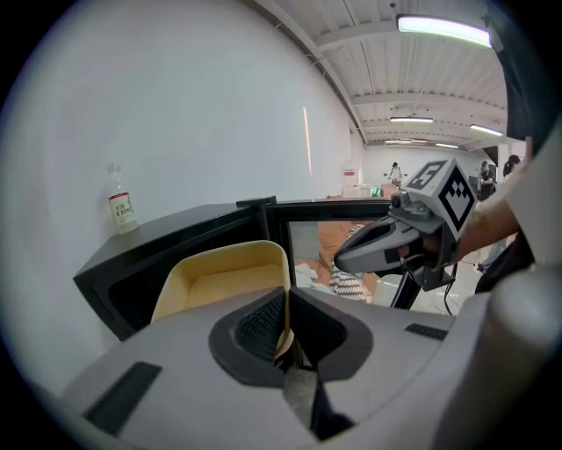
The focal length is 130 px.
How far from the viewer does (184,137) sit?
0.400 meters

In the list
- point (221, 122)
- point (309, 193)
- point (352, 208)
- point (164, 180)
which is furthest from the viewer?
point (309, 193)

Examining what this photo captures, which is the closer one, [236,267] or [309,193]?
[236,267]

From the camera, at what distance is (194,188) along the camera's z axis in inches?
18.64

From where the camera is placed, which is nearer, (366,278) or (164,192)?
(164,192)

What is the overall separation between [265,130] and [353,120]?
3.946m

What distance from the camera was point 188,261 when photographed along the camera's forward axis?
0.150 meters

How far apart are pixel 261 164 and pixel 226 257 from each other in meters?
0.720

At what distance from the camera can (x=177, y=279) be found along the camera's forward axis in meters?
0.146

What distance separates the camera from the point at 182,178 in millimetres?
428

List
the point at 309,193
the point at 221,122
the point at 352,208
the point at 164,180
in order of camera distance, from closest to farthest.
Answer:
1. the point at 352,208
2. the point at 164,180
3. the point at 221,122
4. the point at 309,193

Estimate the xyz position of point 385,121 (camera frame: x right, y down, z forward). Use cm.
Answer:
(302.4, -298.5, 273.9)

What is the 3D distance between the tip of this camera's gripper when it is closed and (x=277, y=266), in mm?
41

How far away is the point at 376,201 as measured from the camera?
0.696 feet

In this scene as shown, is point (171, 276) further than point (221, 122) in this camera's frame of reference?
No

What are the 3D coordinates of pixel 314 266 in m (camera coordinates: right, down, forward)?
(0.219, 0.307, 0.883)

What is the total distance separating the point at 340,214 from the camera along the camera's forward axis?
0.794ft

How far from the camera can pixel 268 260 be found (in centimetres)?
15.0

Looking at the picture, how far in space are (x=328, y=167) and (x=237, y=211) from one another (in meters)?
1.683

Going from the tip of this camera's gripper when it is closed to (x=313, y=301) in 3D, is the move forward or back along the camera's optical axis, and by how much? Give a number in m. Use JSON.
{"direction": "back", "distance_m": 0.030}

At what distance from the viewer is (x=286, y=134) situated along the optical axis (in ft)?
2.946

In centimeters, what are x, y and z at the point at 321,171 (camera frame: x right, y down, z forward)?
(44.9, -59.6, 146.0)

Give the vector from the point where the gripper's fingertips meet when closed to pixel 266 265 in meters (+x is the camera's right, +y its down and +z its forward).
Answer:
(-0.028, -0.003, 0.041)

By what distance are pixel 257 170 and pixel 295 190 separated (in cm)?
41.5

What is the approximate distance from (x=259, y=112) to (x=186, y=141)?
1.656 ft

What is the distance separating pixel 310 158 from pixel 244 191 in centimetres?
85.2

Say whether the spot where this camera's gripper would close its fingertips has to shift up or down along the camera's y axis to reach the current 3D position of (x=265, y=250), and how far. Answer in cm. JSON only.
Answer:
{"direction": "up", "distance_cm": 2.1}
